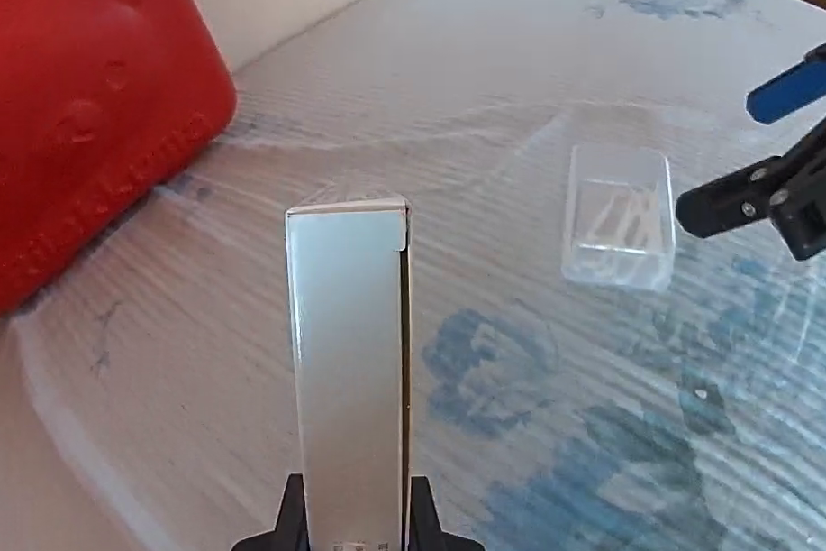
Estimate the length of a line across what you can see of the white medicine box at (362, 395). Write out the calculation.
Real size: about 1.7 cm
Edge pixels: (296, 395), (407, 395)
Size in the image = 407 - 296 = 111 px
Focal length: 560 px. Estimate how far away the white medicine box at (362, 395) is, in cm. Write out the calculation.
Depth = focal length * real size / size in the image = 560 * 1.7 / 111 = 8.6 cm
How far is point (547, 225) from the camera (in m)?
0.30
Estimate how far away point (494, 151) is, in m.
0.35
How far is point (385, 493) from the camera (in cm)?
8.6
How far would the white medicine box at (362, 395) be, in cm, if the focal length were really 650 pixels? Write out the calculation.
Depth = focal length * real size / size in the image = 650 * 1.7 / 111 = 10.0 cm
